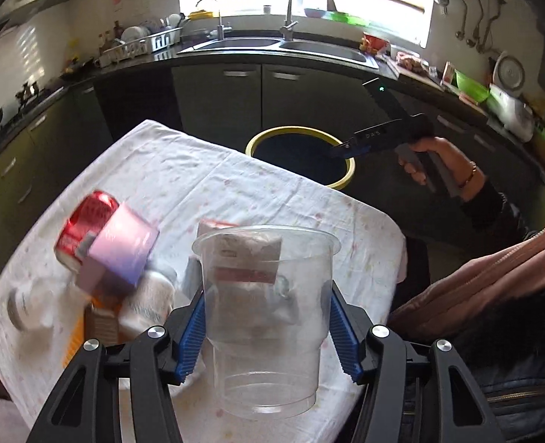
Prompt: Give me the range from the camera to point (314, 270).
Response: Close to 9.9 centimetres.

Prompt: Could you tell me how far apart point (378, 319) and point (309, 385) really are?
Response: Straight line: 17.4 centimetres.

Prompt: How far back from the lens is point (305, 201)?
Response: Maybe 32.7 centimetres.

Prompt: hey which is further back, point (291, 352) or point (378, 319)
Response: The more distant is point (378, 319).

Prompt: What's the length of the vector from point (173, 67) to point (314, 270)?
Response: They're about 100.9 centimetres apart.

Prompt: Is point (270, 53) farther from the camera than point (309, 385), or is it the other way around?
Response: Point (270, 53), I'd say.

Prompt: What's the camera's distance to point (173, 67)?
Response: It's about 73.7 centimetres away.

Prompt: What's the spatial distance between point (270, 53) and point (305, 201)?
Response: Roughly 63.9 centimetres in a straight line.

